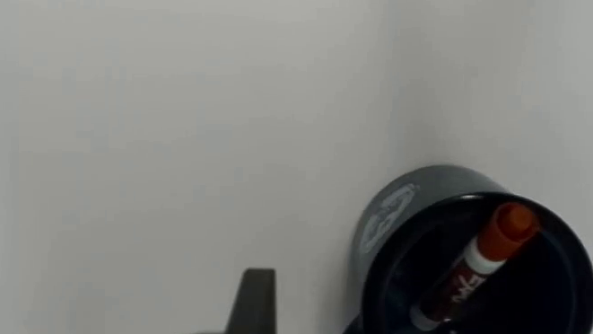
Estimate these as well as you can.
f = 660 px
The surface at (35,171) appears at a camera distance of 35.9 centimetres.
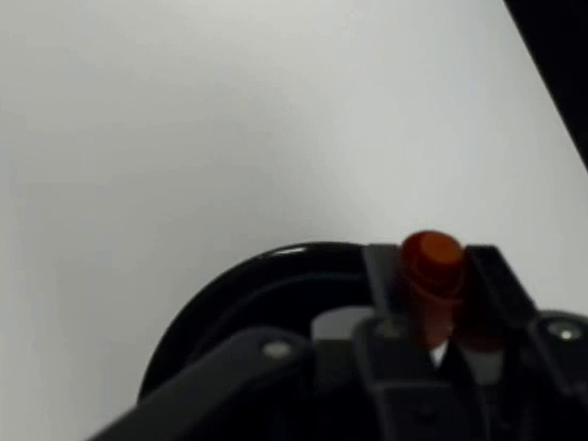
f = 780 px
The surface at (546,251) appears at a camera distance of 31.1 centimetres.
